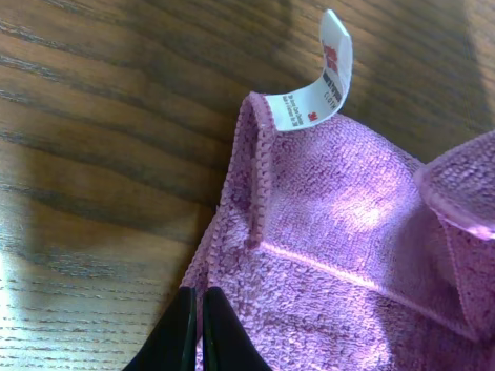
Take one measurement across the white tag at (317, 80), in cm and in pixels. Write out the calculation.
Physical span ≈ 4.2 cm
Opposite edges: (282, 130), (349, 37)
Apparent span = √((349 − 282)² + (130 − 37)²) = 115 px
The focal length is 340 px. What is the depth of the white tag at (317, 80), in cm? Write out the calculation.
Depth = focal length × physical span / apparent span = 340 × 4.2 / 115 = 12.4 cm
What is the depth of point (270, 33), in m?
0.125
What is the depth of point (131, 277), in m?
0.119
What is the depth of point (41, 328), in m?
0.111
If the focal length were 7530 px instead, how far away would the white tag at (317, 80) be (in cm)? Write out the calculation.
Depth = focal length × physical span / apparent span = 7530 × 4.2 / 115 = 275.0 cm
